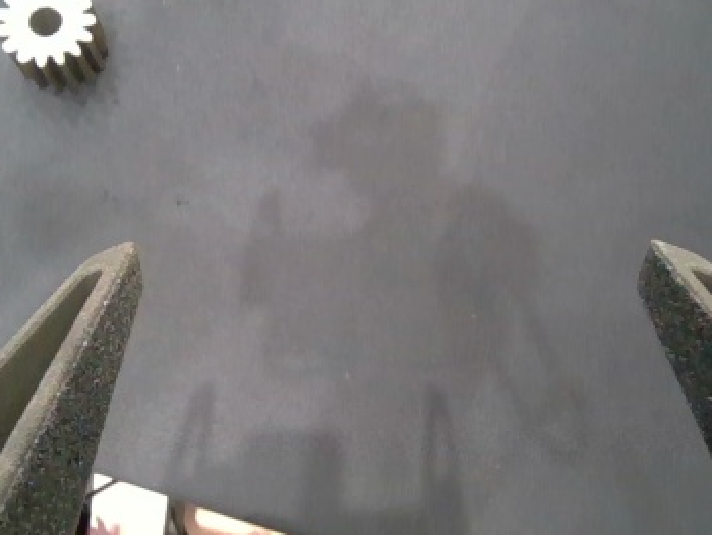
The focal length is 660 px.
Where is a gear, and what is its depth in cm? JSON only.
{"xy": [47, 27], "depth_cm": 29.3}
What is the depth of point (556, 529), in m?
0.291
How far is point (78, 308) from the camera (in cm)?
10.5
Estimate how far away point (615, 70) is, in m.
0.329
